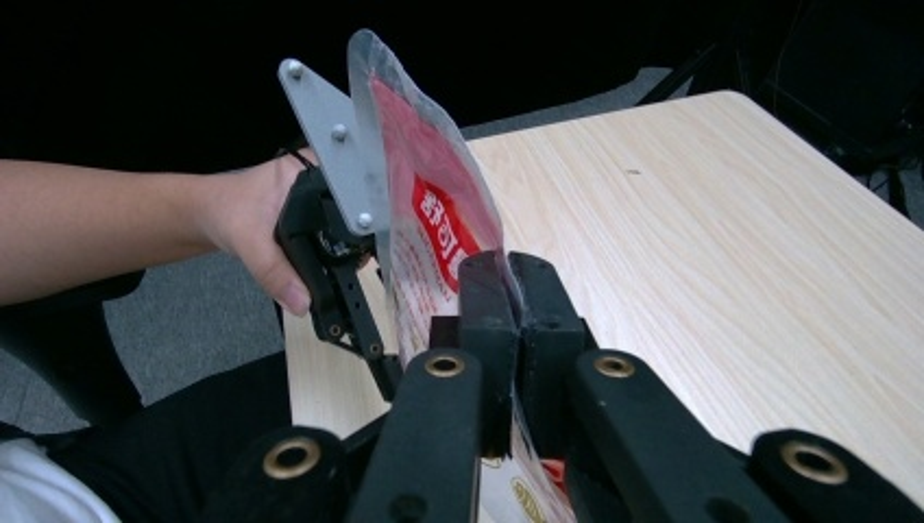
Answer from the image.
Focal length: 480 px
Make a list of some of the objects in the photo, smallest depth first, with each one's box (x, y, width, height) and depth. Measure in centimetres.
- black chair: [0, 270, 144, 155], 42.5 cm
- black chair: [754, 0, 170, 216], 125.9 cm

